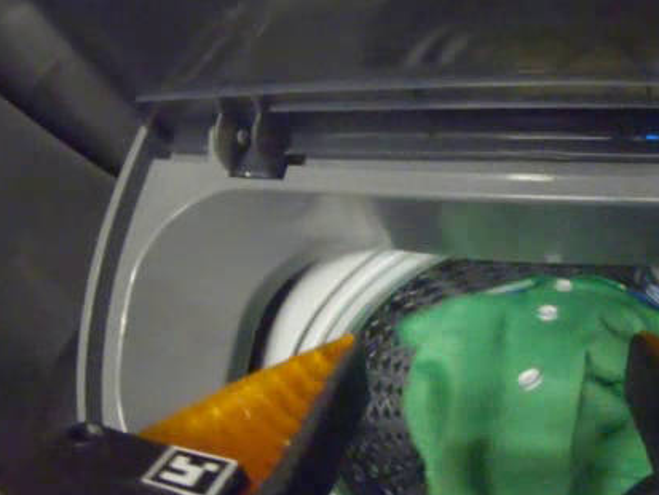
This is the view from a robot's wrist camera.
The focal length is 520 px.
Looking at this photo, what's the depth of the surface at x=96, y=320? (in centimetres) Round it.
21 centimetres.

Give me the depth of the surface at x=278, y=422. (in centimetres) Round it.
12 centimetres.

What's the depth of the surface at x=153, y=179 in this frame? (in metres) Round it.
0.23 metres.

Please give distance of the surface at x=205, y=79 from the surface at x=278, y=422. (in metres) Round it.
0.15 metres.

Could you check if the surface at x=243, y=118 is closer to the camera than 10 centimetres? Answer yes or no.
No.

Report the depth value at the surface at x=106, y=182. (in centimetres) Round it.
94 centimetres.

